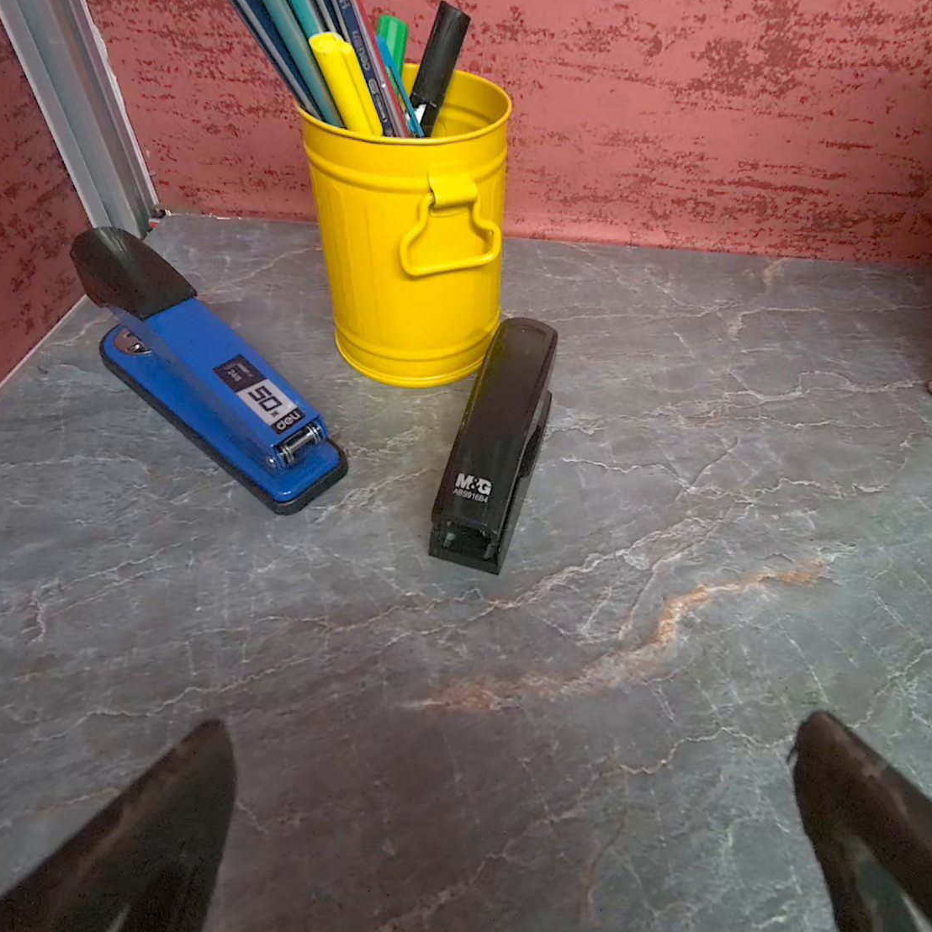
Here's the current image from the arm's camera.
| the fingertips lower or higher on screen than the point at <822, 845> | higher |
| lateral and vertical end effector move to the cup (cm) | 6 left, then 3 up |
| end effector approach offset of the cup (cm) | 19 |
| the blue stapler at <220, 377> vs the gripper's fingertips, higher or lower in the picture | higher |
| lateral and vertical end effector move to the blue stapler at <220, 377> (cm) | 12 left, then 0 up |
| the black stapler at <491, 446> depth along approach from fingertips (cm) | 13 |
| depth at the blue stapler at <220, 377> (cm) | 23 |
